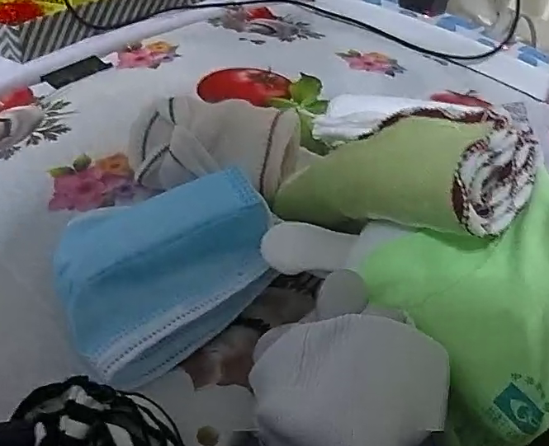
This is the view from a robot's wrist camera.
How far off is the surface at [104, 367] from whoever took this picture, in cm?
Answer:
15.6 cm.
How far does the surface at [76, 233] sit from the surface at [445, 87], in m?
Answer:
0.311 m.
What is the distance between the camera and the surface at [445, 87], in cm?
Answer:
38.5 cm.
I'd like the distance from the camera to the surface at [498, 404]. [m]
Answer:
0.134 m.
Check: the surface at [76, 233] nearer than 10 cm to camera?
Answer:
No.
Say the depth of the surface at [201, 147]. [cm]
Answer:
22.2 cm.
